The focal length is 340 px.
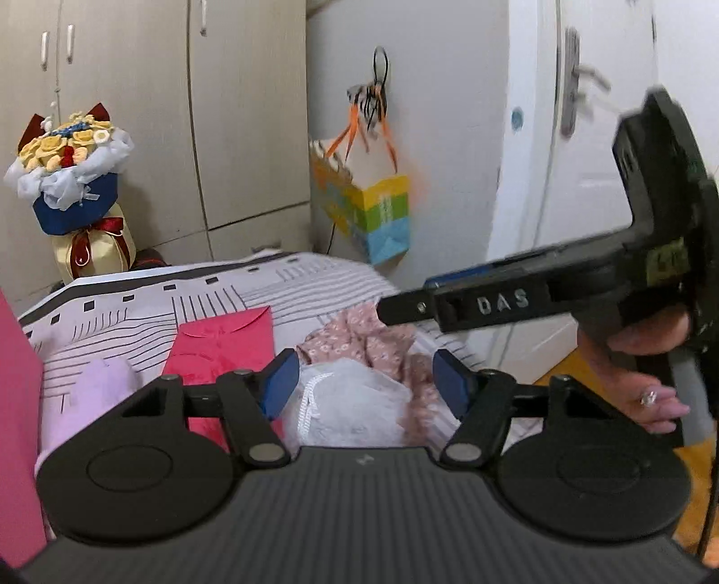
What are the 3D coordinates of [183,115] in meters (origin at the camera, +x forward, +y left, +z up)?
(0.687, 0.453, 0.410)

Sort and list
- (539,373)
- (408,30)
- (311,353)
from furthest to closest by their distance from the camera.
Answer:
(539,373)
(408,30)
(311,353)

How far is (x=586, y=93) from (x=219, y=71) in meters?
0.866

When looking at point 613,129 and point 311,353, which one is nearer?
point 311,353

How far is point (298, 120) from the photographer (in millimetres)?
897

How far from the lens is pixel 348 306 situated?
0.329 meters

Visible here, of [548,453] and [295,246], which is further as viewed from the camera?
[295,246]

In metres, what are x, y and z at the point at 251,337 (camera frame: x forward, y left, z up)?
(0.247, 0.085, -0.046)

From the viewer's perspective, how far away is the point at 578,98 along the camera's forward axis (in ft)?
1.540

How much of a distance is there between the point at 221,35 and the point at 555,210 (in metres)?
0.900

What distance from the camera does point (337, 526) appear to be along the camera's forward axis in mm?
40

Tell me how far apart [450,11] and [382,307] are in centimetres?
55.5

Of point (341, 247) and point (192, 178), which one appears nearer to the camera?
point (192, 178)

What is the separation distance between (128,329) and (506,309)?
1.052 ft

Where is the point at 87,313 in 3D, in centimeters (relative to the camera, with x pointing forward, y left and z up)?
(28.1, 30.8, -4.0)

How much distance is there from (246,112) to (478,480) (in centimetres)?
94.6

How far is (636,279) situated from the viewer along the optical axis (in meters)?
0.085

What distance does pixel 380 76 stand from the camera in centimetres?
64.0

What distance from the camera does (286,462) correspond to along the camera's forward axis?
56mm

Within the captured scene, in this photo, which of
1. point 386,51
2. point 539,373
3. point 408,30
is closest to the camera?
point 408,30

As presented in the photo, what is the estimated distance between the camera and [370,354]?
8.42 inches

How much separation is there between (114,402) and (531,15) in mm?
698

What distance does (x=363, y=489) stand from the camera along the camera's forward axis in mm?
48
